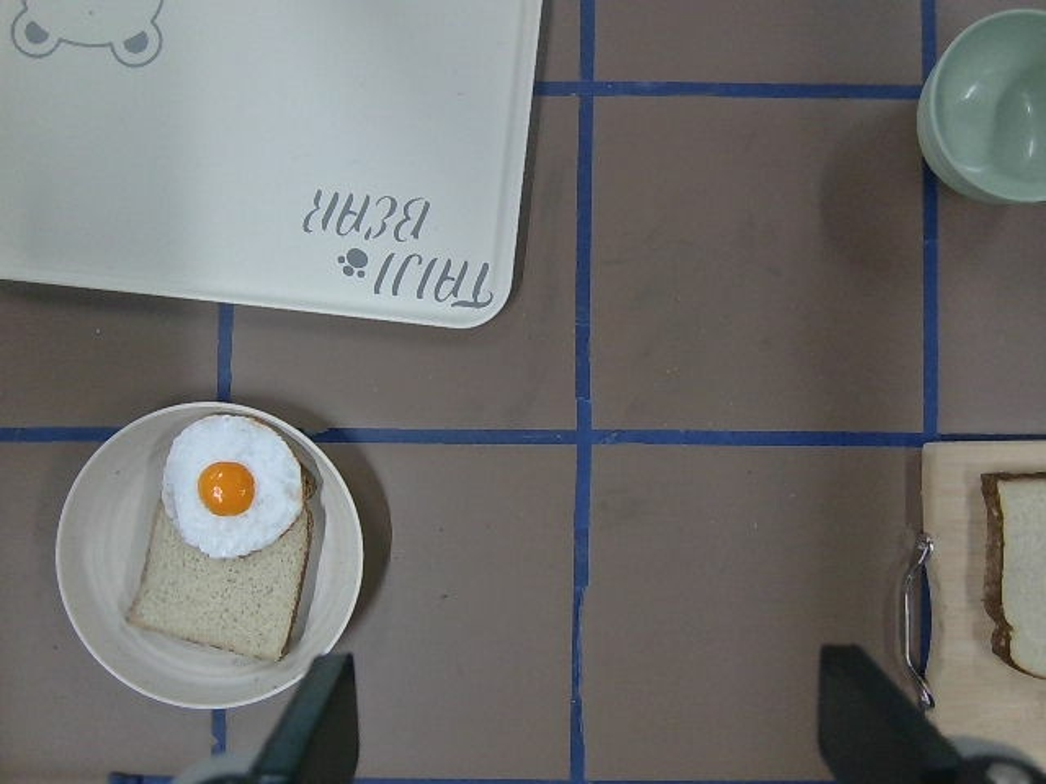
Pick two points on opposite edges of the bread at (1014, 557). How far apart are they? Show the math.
Real span ≈ 12.5 cm
Endpoints: (1014, 474), (1014, 667)
Apparent span = 667 − 474 = 193 px
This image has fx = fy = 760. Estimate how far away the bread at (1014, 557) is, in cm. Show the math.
Distance from the camera = focal length × real span ÷ apparent span = 760 × 12.5 ÷ 193 = 49.2 cm
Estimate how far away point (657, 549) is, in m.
0.519
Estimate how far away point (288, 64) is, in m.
0.518
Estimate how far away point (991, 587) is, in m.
0.499
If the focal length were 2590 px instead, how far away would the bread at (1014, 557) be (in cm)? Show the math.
Distance from the camera = focal length × real span ÷ apparent span = 2590 × 12.5 ÷ 193 = 167.7 cm
